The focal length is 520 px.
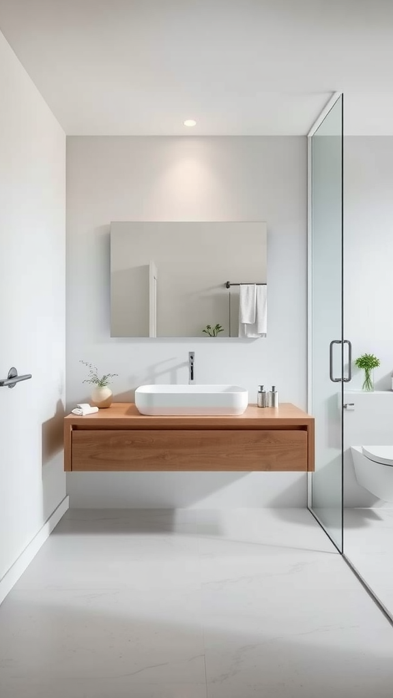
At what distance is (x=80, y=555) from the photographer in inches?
108

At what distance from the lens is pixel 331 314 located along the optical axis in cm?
295

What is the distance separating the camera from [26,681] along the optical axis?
5.76 feet

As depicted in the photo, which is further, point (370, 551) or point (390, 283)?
point (390, 283)

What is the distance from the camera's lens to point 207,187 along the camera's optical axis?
3471 millimetres

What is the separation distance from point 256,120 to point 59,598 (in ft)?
9.39

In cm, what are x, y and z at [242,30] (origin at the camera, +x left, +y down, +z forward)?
(-20, -137, 223)

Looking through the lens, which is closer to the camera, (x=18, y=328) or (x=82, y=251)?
(x=18, y=328)

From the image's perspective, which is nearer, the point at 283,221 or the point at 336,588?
the point at 336,588

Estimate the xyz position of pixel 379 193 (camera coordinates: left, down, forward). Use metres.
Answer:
(-1.25, -1.06, 3.54)

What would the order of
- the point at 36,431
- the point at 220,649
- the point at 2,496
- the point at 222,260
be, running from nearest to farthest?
the point at 220,649 < the point at 2,496 < the point at 36,431 < the point at 222,260

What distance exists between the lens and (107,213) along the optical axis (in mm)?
3463

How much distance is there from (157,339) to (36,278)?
961 millimetres

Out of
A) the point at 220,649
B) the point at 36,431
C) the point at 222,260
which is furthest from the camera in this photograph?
the point at 222,260

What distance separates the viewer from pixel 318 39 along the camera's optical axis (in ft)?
7.61

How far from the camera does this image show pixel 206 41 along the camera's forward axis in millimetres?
2332

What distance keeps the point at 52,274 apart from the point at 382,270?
85.8 inches

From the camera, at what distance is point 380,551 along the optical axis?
2824mm

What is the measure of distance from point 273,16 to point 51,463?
2.59m

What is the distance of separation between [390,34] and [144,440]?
2.28 metres

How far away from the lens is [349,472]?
3.50 m

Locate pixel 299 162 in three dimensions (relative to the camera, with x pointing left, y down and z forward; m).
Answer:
(-0.69, -1.26, 3.50)

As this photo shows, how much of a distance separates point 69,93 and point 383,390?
2.70m
